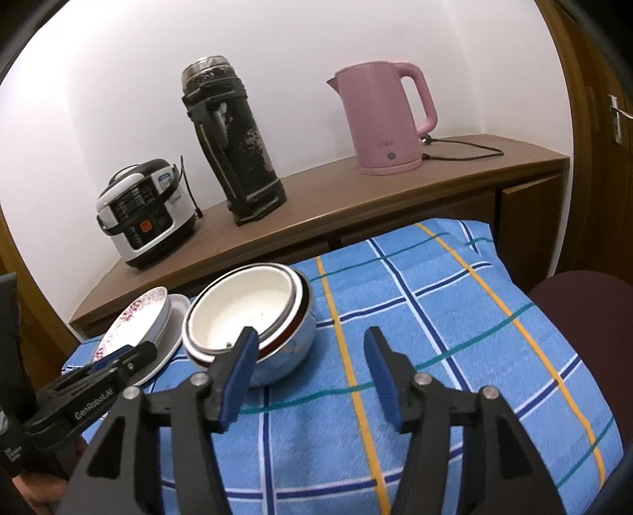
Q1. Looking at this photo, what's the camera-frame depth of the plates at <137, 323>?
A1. 33.5cm

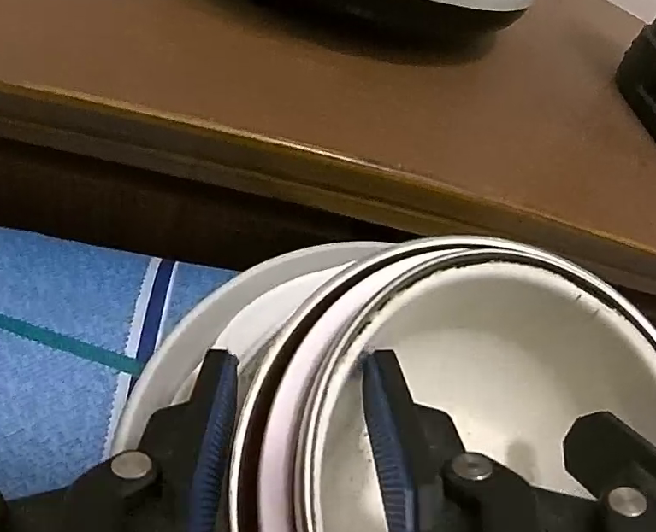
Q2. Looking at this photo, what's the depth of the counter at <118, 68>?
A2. 17.5cm

